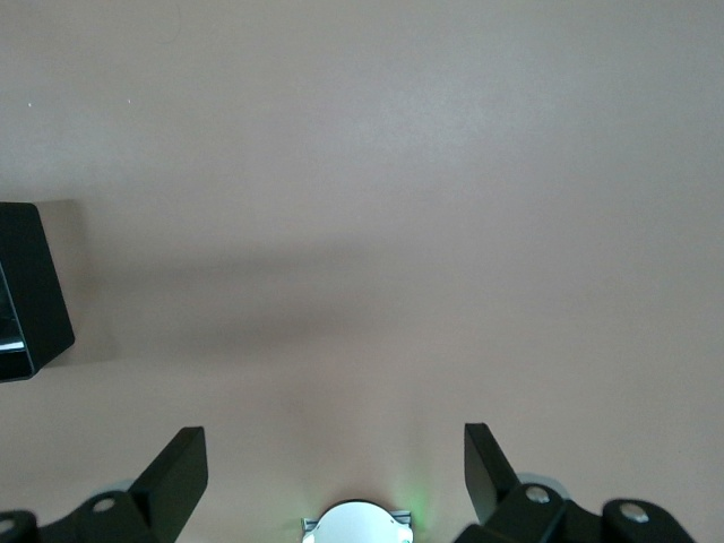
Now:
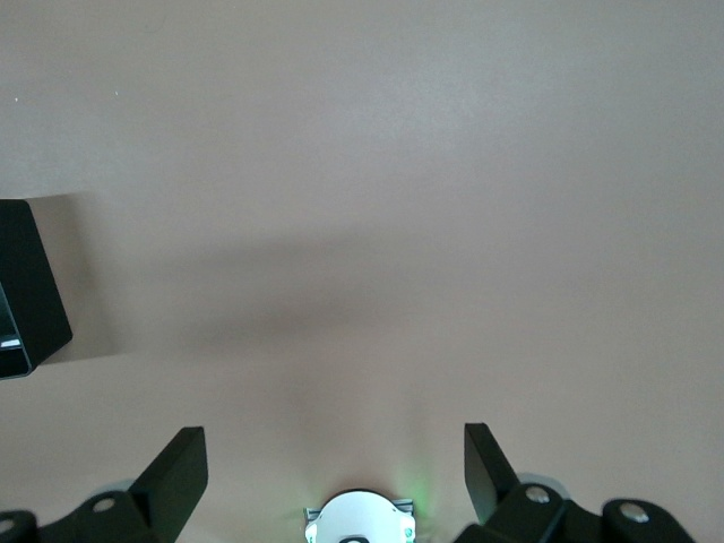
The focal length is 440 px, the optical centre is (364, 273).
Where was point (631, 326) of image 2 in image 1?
[630, 341]
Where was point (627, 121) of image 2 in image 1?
[628, 141]
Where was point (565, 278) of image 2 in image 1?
[565, 293]
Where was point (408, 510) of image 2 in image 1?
[406, 522]
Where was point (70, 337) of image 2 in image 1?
[73, 341]
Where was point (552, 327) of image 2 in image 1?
[552, 341]
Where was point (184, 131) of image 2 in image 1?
[194, 140]
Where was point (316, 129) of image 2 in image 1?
[324, 141]
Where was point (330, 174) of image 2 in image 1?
[337, 185]
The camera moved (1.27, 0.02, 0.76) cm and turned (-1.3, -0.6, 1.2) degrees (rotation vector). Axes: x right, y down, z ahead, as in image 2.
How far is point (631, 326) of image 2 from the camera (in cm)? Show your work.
Match in image 1: (630, 341)
Lens distortion: small
Corrected for the turn = (630, 341) rotated by (1.3, 0.6, -1.2) degrees = (637, 326)
Disparity in x = 637 - 631 = 6 px, too small to triangulate
Depth by eye: about 66.3 cm
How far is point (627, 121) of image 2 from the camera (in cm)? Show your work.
Match in image 1: (628, 141)
Lens distortion: small
Corrected for the turn = (628, 141) rotated by (1.3, 0.6, -1.2) degrees = (633, 124)
Disparity in x = 633 - 627 = 6 px, too small to triangulate
Depth by eye: about 59.3 cm
